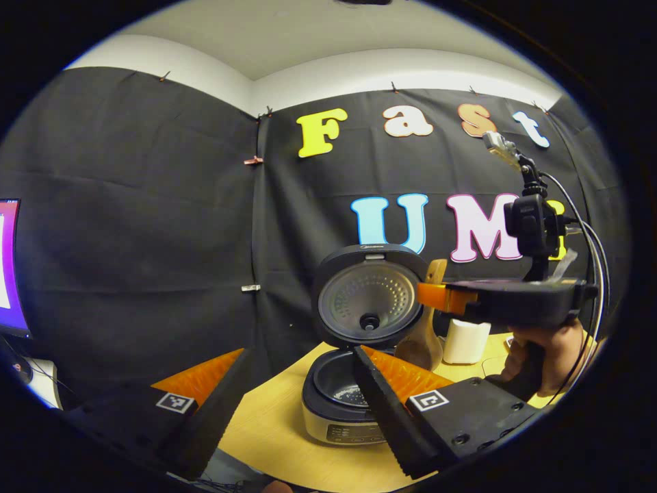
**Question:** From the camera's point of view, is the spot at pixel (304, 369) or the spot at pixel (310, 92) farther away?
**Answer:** spot at pixel (310, 92)

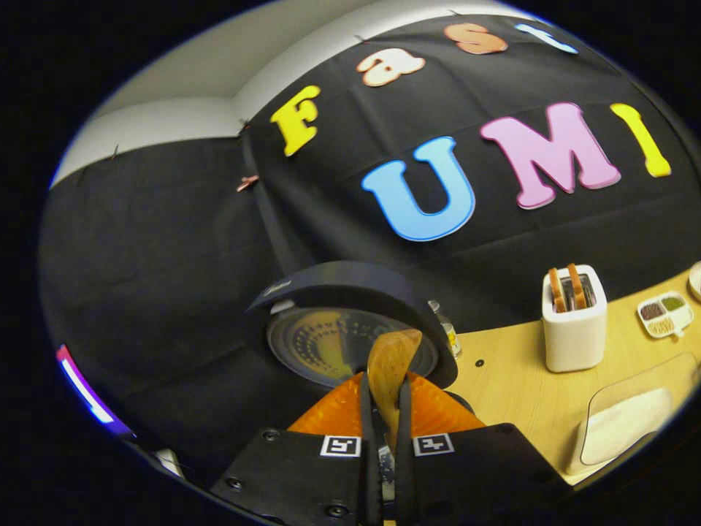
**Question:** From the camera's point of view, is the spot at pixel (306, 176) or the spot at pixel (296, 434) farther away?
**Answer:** spot at pixel (306, 176)

